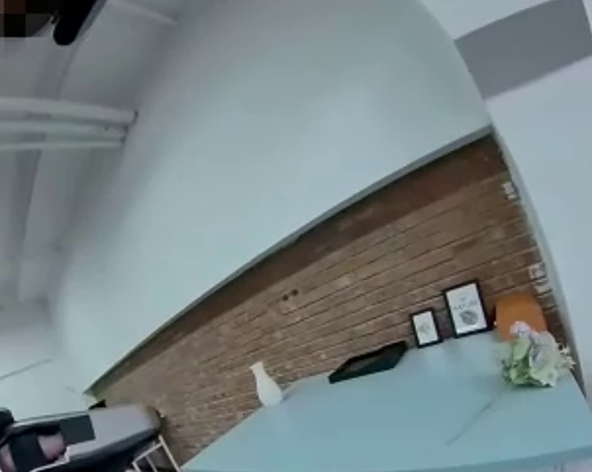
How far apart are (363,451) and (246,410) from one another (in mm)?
1550

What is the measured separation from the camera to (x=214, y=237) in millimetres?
1632

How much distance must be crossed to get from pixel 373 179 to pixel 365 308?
1.865 feet

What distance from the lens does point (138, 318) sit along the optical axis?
224.1cm

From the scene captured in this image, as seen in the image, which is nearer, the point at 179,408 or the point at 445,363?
the point at 445,363

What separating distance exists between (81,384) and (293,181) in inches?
176.88

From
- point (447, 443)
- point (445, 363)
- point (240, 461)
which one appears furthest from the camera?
point (445, 363)

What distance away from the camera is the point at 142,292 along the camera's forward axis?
215.8cm

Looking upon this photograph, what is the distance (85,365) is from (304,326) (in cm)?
357.1

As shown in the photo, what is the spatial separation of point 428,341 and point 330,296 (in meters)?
0.516

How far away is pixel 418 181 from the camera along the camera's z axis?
117.4 cm

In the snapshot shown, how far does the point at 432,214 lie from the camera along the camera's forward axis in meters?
1.137

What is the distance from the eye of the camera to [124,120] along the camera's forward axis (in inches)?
81.08

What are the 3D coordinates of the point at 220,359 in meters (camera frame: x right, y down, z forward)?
(-0.537, 0.809, 1.882)

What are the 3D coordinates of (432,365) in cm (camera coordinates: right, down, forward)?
(44.9, 40.7, 83.5)

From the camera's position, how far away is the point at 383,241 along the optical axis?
1254 millimetres

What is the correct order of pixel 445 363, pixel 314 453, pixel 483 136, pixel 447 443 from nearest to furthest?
1. pixel 447 443
2. pixel 314 453
3. pixel 445 363
4. pixel 483 136

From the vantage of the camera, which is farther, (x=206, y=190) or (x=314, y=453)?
(x=206, y=190)

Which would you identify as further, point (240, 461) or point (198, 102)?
point (198, 102)

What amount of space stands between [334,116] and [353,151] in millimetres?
174

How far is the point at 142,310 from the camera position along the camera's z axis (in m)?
2.188

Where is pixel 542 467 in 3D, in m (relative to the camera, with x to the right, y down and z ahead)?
(0.356, 0.306, 0.244)

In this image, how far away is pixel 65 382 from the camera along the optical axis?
3721 millimetres
